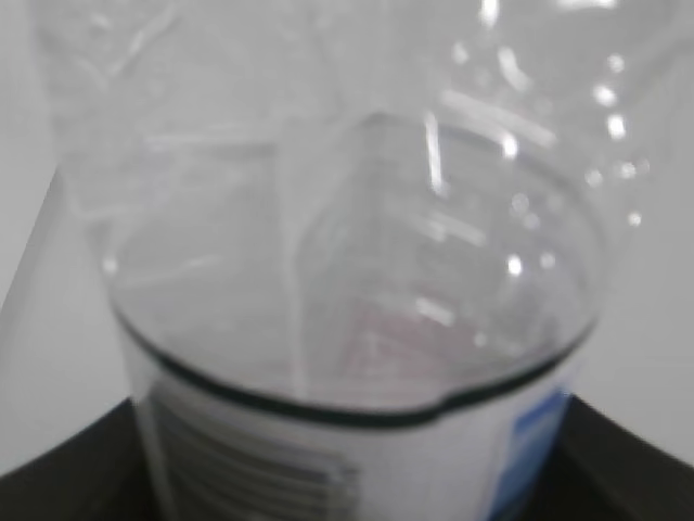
What's the depth of the point at column 38, row 163 in this frame, in inches? Roughly is fine.
approx. 17 in
How far from the camera would you say the point at column 80, row 413 is, in inches? Roughly is fine.
approx. 15 in
Give the depth of the point at column 55, row 380 relative to the camera. Use inches. Roughly is fine.
approx. 15 in
What's the range from the camera to the point at column 84, row 416, in inches? Roughly is fine.
approx. 15 in
How far back from the lens is the point at column 65, row 415, in inches? Roughly is fine.
approx. 15 in
distance from camera to the point at column 22, row 26, in inches? Roughly is fine.
approx. 16 in
What depth would a depth sensor at the camera report for the point at column 38, row 399, in inches? Roughly is fine.
approx. 15 in
